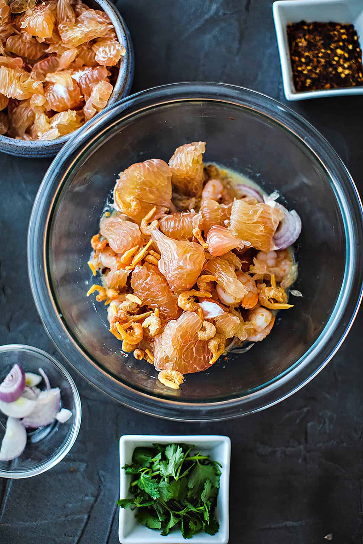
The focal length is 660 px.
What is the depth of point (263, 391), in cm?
43.7
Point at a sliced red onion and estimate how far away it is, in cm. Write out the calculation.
Location: (287, 229)
Edge pixels: (282, 248), (292, 209)
Apparent size = sqrt((292 - 282)**2 + (248 - 209)**2) = 40 px
True size ~ 2.9 cm
Depth = focal length * true size / apparent size = 660 * 2.9 / 40 = 47.9 cm
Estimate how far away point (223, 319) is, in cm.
41.9
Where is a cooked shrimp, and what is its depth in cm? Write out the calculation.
Location: (275, 266)
Edge pixels: (253, 260), (296, 272)
Apparent size = sqrt((296 - 253)**2 + (272 - 260)**2) = 45 px
True size ~ 3.2 cm
Depth = focal length * true size / apparent size = 660 * 3.2 / 45 = 46.9 cm
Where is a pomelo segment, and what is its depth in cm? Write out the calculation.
Location: (179, 261)
Edge pixels: (157, 230), (192, 285)
Apparent size = sqrt((192 - 157)**2 + (285 - 230)**2) = 65 px
True size ~ 4.1 cm
Depth = focal length * true size / apparent size = 660 * 4.1 / 65 = 41.6 cm
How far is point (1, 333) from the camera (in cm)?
50.1
